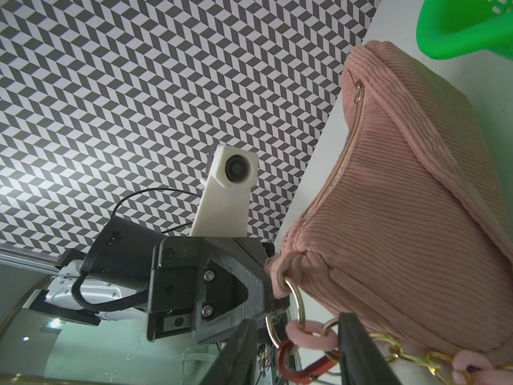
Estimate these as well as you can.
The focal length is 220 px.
(1) Find the left/right offset of the pink link at (311, 336) relative to the tips of the gripper. Use millimetres.
Solution: Right 8 millimetres.
(2) How far would the fingers have to move in a straight line to touch the red clasp at (282, 353) in millimetres?
Solution: Roughly 24 millimetres.
